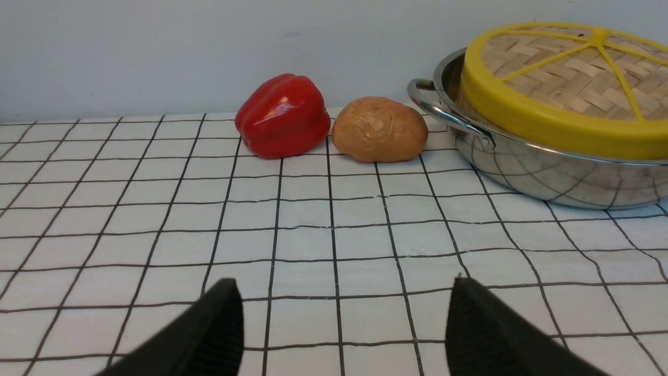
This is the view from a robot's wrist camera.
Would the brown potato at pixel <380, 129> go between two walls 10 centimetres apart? yes
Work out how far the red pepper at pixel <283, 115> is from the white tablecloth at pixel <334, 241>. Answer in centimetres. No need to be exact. 14 centimetres
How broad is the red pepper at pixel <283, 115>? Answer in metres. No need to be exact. 0.09 metres
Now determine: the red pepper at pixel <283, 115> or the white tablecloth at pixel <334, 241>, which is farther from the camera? the red pepper
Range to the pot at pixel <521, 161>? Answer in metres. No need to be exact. 0.40 metres
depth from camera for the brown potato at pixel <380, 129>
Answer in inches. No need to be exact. 17 inches
